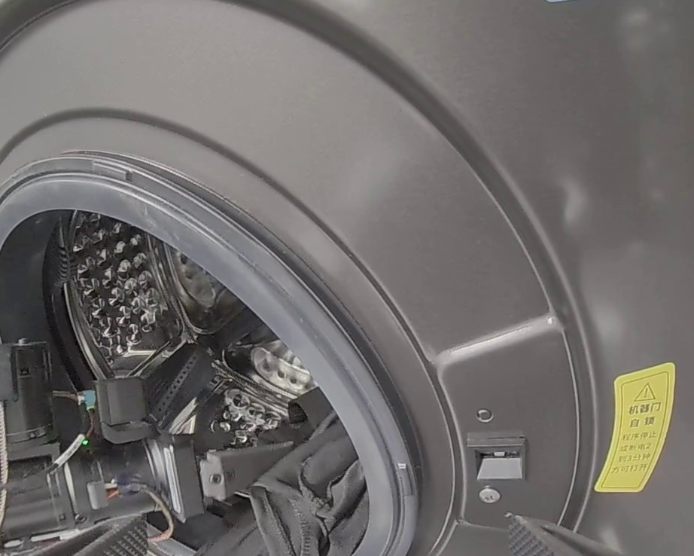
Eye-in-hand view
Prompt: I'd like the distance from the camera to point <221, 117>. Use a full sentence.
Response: Point <221, 117> is at a depth of 11.4 cm.

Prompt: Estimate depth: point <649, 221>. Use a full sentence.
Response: The distance from the camera to point <649, 221> is 8.2 cm.

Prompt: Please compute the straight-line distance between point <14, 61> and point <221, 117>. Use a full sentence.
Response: Measured point to point, point <14, 61> and point <221, 117> are 11.4 cm apart.

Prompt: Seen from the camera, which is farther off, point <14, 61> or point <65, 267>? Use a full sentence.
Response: Measured from the camera, the farther of point <14, 61> and point <65, 267> is point <65, 267>.

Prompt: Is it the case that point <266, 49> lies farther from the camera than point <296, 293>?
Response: No.

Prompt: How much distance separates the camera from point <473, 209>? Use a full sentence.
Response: Relative to the camera, point <473, 209> sits at a depth of 10.0 cm.

